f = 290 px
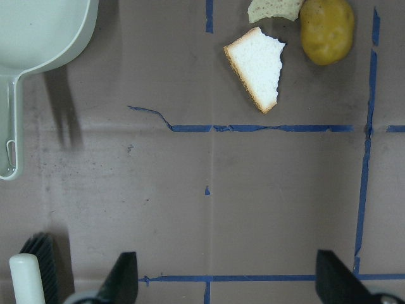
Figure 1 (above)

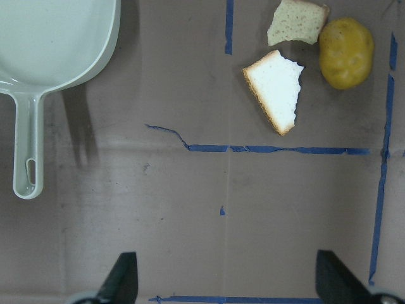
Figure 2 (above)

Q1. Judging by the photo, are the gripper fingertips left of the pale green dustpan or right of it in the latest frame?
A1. right

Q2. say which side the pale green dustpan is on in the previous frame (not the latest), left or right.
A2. left

